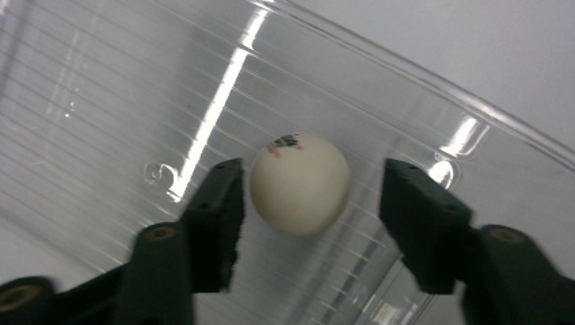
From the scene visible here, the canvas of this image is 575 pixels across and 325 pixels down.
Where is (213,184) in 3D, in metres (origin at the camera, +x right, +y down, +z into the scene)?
(-0.021, 0.006, 0.083)

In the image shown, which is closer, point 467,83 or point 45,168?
point 467,83

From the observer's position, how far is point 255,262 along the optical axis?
0.156 meters

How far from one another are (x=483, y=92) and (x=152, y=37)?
159mm

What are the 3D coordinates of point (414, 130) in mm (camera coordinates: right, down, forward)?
(59, -15, 137)

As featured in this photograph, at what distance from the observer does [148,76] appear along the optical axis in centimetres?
15.0

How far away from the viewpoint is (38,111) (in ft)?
0.533

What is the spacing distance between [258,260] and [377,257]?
0.201 ft

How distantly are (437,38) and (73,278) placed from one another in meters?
0.236

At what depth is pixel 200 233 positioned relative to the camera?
0.070 meters

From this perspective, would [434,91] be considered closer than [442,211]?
No

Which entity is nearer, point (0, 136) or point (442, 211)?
point (442, 211)

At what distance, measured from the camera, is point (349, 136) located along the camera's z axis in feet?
0.461

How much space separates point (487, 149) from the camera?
0.134 metres

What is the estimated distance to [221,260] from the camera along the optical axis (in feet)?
0.235

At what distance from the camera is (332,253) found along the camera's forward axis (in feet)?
0.490

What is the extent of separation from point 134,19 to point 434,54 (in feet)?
0.478
